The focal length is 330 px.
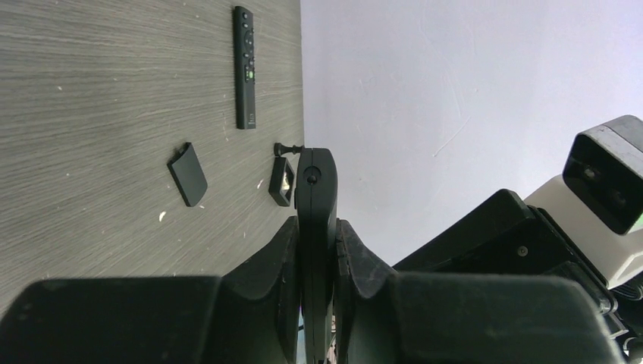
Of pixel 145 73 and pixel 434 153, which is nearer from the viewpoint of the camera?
pixel 145 73

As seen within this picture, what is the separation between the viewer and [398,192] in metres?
0.813

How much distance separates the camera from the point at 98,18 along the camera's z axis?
8.70 inches

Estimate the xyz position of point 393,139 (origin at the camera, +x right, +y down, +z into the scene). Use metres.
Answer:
(0.169, -0.103, 0.775)

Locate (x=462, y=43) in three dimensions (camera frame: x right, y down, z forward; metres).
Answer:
(0.298, -0.295, 0.689)

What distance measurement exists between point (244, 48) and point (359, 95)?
387mm

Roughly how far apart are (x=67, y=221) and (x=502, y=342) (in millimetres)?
251

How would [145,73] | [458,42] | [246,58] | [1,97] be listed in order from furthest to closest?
[458,42] → [246,58] → [145,73] → [1,97]

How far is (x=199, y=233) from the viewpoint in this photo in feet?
1.169

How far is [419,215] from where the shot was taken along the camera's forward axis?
0.824 metres

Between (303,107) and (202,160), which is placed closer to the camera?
(202,160)

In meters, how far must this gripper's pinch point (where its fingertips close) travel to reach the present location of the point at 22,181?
0.166

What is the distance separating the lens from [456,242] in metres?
0.183

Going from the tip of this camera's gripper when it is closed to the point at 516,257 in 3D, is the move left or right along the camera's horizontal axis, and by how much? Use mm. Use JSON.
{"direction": "right", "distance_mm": 108}

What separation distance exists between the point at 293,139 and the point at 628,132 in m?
0.586

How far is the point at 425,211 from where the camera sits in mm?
818

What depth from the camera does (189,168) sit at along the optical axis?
32.6 cm

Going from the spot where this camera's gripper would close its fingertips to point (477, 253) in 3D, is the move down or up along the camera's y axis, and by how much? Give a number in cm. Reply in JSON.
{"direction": "down", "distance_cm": 2.0}

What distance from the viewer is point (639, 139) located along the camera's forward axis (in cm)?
14.3

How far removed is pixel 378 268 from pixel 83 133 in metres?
0.221

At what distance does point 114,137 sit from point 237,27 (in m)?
0.237

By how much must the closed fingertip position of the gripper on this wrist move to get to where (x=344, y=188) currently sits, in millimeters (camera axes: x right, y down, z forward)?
(61, -4, 682)

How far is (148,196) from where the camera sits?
0.906ft

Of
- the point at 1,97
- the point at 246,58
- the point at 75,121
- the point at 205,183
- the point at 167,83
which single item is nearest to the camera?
the point at 1,97

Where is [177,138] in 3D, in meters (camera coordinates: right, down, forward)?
(-0.138, -0.042, 0.311)

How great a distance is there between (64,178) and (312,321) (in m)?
0.186
